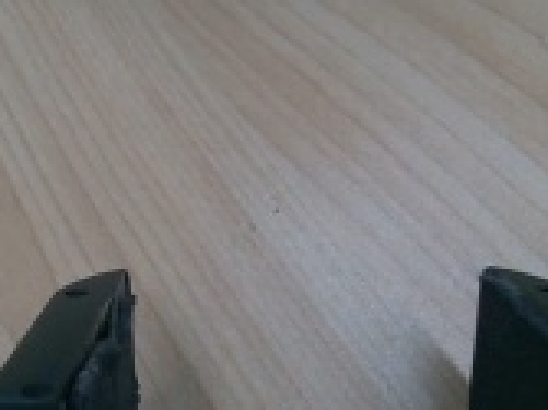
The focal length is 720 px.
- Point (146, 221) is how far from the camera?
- 12.2 cm from the camera.
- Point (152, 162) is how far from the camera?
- 12.9 cm from the camera.
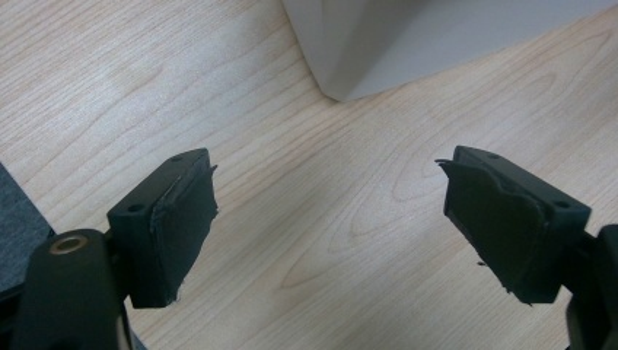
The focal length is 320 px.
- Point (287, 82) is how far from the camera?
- 17.4 cm from the camera.
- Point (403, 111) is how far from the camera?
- 18.0 cm from the camera.
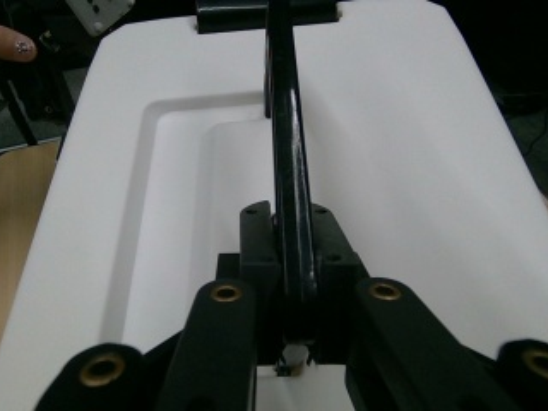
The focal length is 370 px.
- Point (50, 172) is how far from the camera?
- 42.2 cm from the camera.
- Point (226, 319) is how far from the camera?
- 6.2 cm from the camera.
